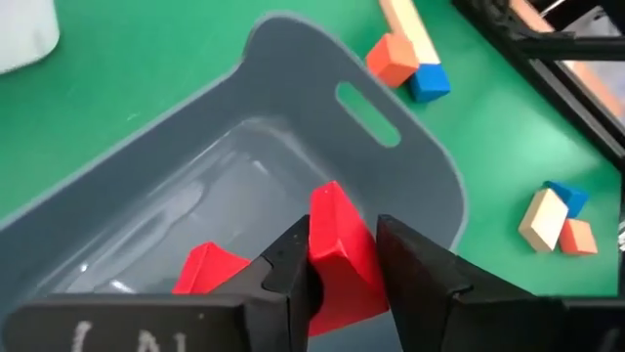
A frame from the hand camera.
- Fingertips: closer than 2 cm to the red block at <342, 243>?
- No
